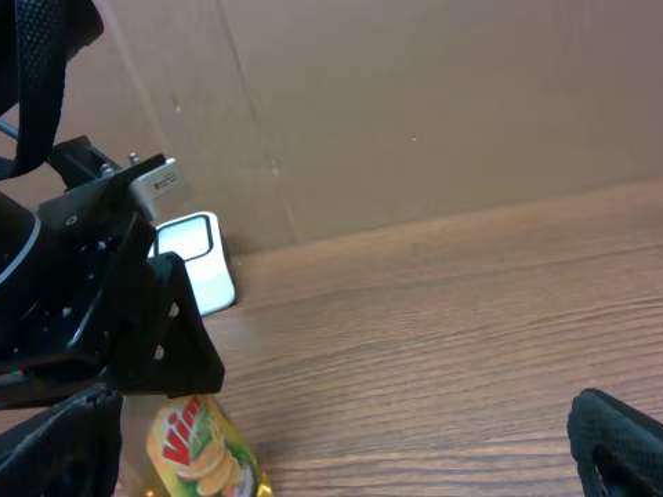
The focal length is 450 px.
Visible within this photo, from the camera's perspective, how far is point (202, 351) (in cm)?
23.2

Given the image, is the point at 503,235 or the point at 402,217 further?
the point at 402,217

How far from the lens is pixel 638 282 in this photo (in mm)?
383

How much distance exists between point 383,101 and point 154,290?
43.9 centimetres

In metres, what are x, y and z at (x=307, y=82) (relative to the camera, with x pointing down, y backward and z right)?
(-0.208, -0.560, -0.030)

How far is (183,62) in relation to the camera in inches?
22.37

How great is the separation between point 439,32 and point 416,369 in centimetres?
38.7

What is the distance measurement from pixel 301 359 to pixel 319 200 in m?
0.273

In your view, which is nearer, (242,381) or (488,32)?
(242,381)

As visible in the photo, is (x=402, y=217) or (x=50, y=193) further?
(x=50, y=193)

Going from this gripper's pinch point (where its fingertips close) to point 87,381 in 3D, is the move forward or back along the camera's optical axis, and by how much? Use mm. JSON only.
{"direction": "forward", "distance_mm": 75}

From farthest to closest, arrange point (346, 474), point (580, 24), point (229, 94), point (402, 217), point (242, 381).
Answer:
point (402, 217) → point (229, 94) → point (580, 24) → point (242, 381) → point (346, 474)

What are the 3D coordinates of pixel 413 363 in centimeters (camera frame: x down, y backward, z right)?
(9.6, -37.0, 6.9)

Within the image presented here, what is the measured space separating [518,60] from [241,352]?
0.456m

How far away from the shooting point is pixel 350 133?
1.909 ft

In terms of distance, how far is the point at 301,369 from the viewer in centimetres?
40.4

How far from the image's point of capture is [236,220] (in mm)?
661

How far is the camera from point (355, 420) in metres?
0.334

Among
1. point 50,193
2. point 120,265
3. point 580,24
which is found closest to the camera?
point 120,265

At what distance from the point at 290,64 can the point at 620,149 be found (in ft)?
1.411

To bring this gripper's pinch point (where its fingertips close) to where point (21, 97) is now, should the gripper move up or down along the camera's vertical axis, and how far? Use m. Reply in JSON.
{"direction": "up", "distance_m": 0.083}

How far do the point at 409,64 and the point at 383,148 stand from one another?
0.353 ft

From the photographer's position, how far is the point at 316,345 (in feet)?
1.401

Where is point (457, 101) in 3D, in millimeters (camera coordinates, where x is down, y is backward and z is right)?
(-183, -546, 157)

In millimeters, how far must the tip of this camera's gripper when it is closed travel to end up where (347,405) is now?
269

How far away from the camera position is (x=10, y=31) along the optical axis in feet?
0.467

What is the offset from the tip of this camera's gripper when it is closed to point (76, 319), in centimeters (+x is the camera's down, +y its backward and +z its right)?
(-0.9, -6.8, -9.5)
